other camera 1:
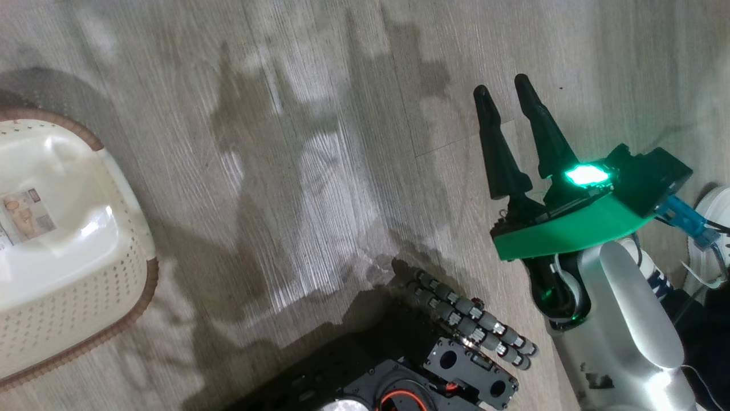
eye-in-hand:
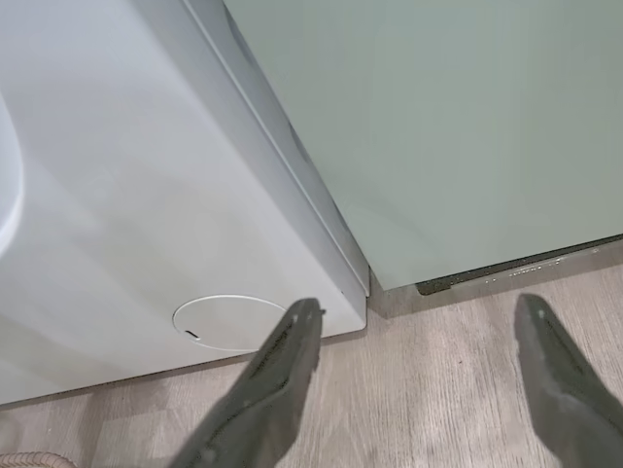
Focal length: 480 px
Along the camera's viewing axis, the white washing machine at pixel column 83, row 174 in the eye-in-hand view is 12.6 inches out.
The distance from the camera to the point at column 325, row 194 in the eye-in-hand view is 15.0 inches.
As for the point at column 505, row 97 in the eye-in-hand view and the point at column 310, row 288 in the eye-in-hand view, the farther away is the point at column 310, row 288 in the eye-in-hand view.
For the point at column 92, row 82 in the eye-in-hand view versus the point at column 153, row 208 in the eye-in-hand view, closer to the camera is the point at column 92, row 82 in the eye-in-hand view.
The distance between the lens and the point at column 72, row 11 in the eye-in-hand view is 9.3 inches.
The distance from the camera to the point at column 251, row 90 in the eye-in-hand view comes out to 11.3 inches.
